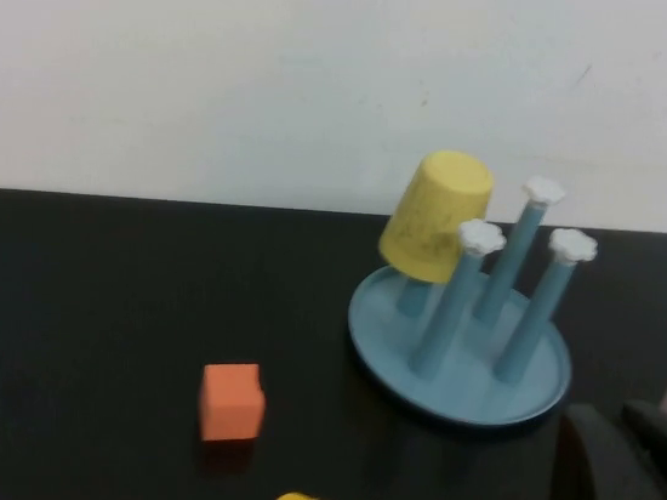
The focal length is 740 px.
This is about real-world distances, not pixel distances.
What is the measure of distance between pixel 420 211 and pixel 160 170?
9.97 inches

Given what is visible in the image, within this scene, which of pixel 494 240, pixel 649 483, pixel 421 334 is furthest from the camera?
pixel 421 334

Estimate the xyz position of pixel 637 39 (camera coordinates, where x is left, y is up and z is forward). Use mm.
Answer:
(-273, 189, 675)

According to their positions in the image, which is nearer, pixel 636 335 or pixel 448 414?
pixel 448 414

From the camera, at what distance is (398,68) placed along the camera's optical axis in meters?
0.657

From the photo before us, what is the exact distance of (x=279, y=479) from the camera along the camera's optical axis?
0.481 meters

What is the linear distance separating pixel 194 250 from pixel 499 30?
12.87 inches

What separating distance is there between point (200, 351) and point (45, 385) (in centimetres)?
11.0

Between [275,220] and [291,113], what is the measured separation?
107mm

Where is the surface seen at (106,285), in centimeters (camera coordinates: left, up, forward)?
(18.0, -2.9, 58.7)

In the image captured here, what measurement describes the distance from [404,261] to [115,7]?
0.299 metres

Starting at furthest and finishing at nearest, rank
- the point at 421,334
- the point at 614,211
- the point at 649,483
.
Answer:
1. the point at 614,211
2. the point at 421,334
3. the point at 649,483

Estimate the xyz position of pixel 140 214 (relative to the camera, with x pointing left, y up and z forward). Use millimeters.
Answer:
(175, 32, 672)

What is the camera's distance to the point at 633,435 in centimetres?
10.1

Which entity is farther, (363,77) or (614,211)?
(614,211)

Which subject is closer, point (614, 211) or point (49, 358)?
point (49, 358)

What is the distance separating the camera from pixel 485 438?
1.811 feet

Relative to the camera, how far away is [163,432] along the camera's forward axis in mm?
489

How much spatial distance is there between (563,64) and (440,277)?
24.5 centimetres

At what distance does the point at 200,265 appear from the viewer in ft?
2.080

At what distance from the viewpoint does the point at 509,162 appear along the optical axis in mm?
740

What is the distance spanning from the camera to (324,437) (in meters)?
0.518

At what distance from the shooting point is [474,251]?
50.4 centimetres
